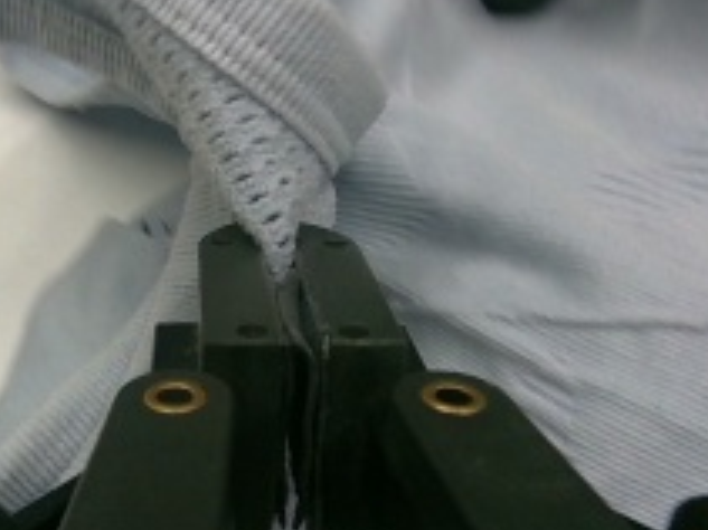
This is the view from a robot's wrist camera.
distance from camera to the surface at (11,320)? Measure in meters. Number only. 0.17
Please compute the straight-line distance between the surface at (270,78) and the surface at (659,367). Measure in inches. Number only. 4
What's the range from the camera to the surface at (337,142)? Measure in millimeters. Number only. 136
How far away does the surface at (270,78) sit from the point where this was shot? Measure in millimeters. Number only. 122
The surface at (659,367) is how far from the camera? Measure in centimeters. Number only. 15
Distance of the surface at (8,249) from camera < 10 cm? No.
